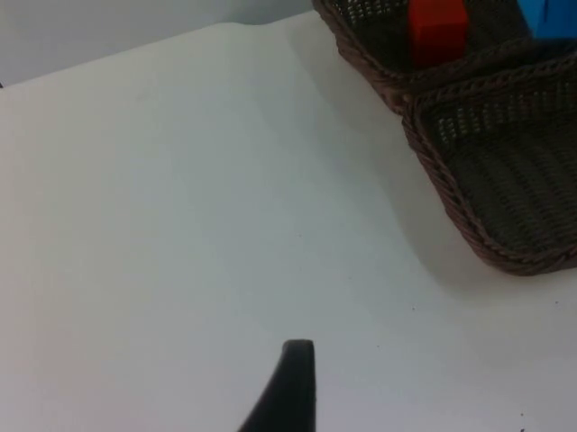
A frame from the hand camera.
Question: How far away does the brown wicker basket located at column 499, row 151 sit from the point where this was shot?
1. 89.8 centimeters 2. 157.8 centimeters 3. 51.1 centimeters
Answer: 3.

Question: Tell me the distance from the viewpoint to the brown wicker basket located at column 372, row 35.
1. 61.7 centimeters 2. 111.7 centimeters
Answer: 1.

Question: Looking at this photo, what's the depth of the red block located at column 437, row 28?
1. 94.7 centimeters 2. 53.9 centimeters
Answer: 2.

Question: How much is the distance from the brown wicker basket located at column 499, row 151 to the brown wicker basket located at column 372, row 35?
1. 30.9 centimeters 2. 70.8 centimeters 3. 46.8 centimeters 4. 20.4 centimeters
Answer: 4.

